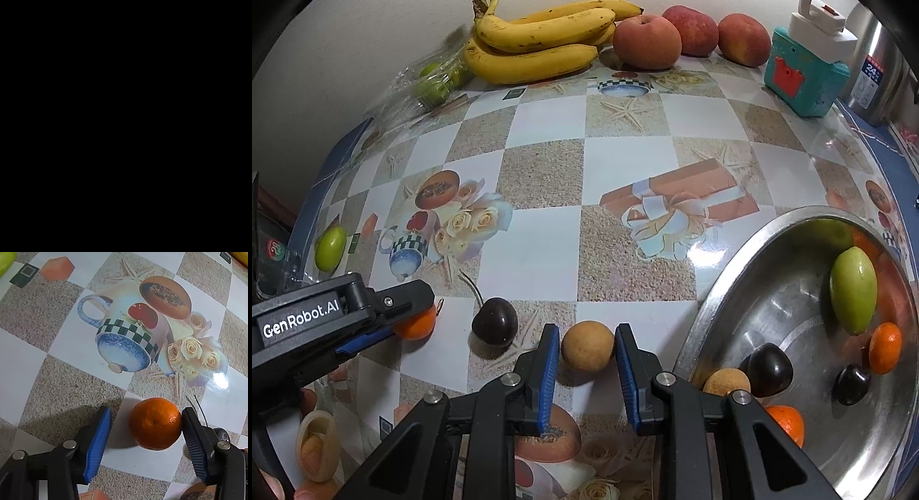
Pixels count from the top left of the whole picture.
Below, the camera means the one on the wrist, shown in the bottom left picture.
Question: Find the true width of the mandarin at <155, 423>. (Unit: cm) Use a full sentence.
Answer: The estimated width of the mandarin at <155, 423> is 3.5 centimeters.

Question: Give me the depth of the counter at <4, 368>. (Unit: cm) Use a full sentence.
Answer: The counter at <4, 368> has a depth from the camera of 10.6 centimeters.

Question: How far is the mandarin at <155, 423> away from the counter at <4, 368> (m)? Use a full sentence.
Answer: distance from the mandarin at <155, 423> to the counter at <4, 368> is roughly 0.118 meters

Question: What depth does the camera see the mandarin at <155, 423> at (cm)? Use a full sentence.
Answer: Relative to the camera, the mandarin at <155, 423> sits at a depth of 10.6 centimeters.

